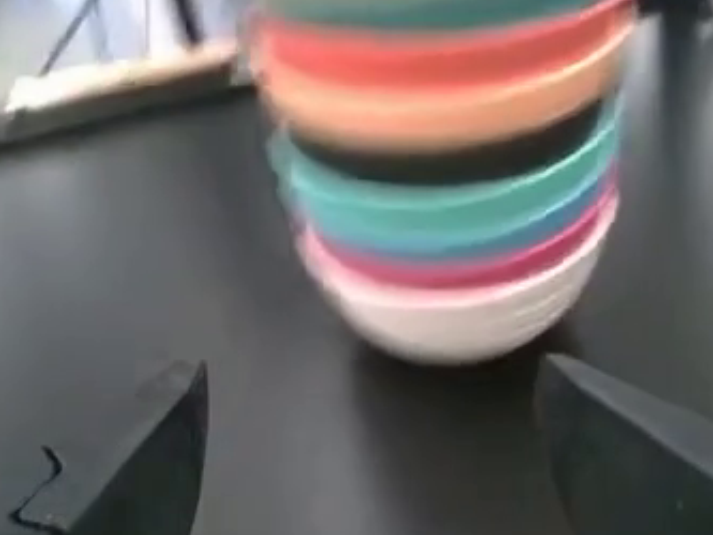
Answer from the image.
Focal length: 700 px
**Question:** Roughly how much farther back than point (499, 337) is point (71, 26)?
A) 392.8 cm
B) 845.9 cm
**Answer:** A) 392.8 cm

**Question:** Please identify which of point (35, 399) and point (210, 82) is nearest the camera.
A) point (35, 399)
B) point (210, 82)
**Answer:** A) point (35, 399)

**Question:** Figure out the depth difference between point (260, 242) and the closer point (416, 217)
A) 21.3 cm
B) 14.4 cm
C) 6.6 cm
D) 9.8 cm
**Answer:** A) 21.3 cm

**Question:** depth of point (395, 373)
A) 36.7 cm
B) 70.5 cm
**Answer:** A) 36.7 cm

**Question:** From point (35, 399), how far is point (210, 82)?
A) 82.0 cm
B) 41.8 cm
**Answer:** B) 41.8 cm

